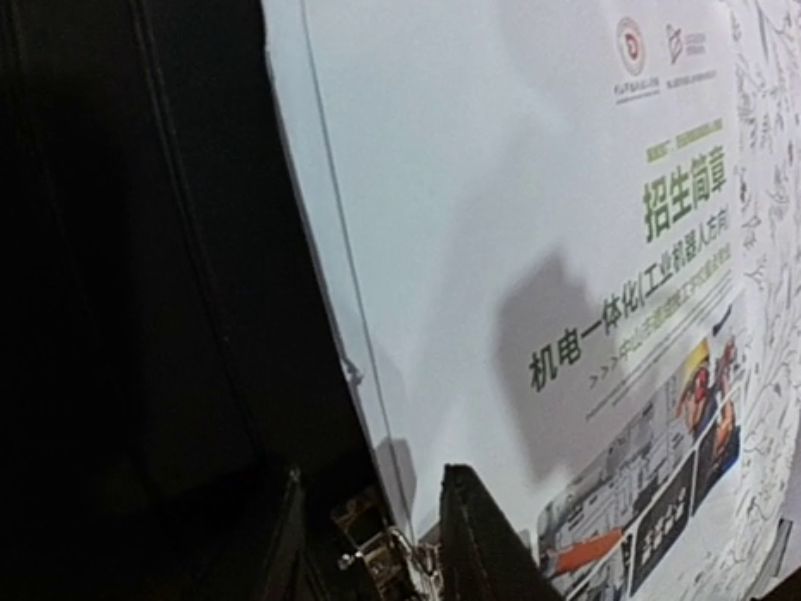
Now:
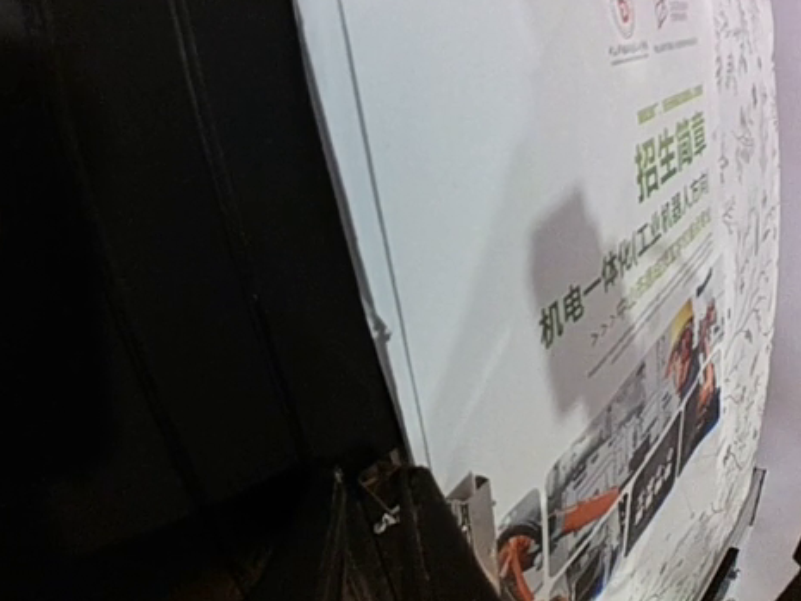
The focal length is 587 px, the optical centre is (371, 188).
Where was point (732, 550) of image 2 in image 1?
[754, 600]
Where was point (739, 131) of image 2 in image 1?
[773, 189]
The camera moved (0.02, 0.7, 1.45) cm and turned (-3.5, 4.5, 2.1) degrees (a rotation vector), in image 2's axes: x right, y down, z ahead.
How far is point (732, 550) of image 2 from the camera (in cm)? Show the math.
In image 1: (754, 600)
Lens distortion: too large to triangulate
Estimated depth: about 41.4 cm
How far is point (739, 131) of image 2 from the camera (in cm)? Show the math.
In image 1: (773, 189)
Lens distortion: too large to triangulate
Estimated depth: about 29.0 cm
